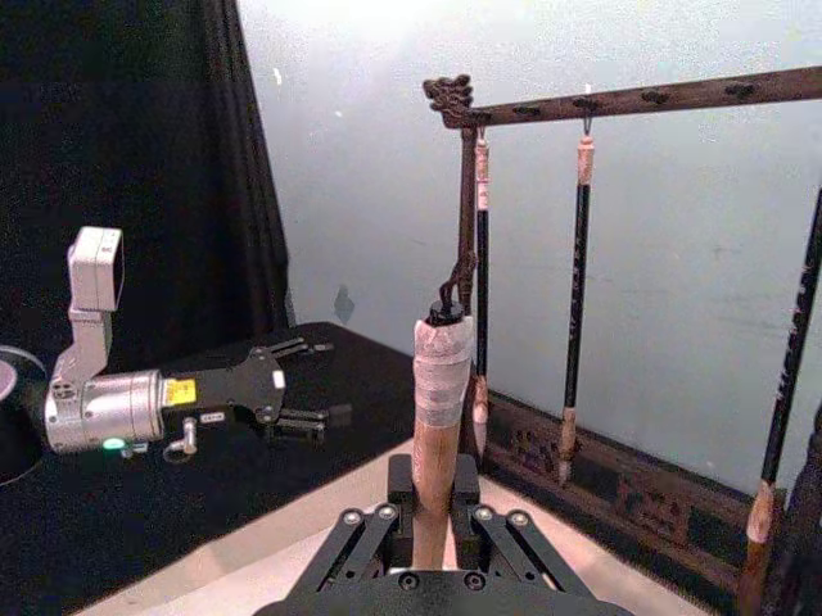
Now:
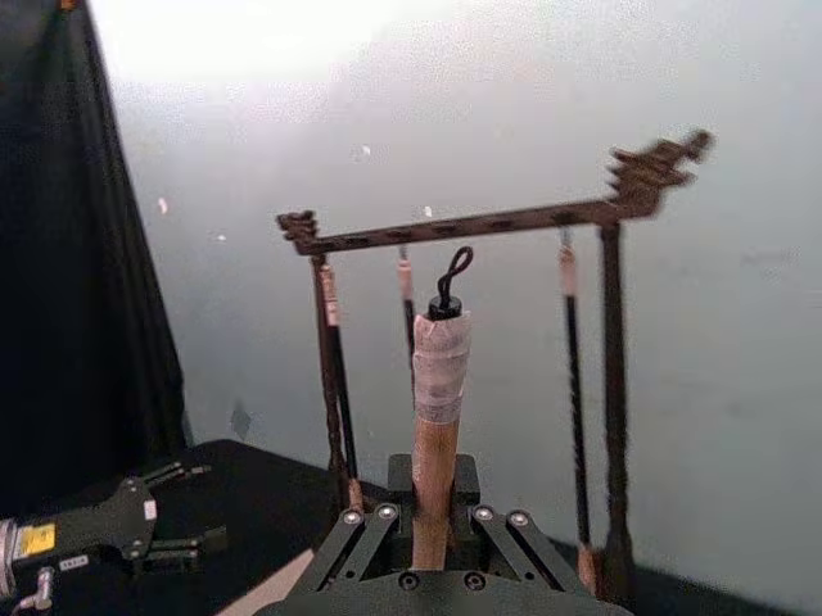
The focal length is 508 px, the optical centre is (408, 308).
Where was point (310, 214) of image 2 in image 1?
[465, 80]
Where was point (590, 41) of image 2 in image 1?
out of view
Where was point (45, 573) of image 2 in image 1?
[189, 422]
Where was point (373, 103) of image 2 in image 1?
out of view
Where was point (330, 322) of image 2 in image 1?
[479, 206]
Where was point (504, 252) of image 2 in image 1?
[678, 143]
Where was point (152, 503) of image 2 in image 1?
[280, 374]
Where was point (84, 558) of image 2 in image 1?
[221, 415]
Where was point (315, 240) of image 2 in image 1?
[469, 110]
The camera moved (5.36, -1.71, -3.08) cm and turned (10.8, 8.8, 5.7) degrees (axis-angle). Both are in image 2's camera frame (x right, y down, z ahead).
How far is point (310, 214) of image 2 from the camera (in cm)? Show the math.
In image 1: (465, 80)
Lens distortion: small
With the camera's turn undone = (465, 80) rotated by (-10.8, -8.8, -5.7) degrees = (369, 187)
Disparity in x = 369 - 310 = 59 px
Pixels from centre = 369 - 408 = -39 px
Depth = (focal length * move right - pixels from centre * move ahead) / disparity = (508 * 5.36 - (-39) * (-3.08)) / 59 = (2722.88 - 120.12) / 59 = 2602.76 / 59 = 44.1 cm
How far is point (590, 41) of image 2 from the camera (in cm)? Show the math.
In image 1: out of view, so can't triangulate
Depth by eye: about 42.5 cm
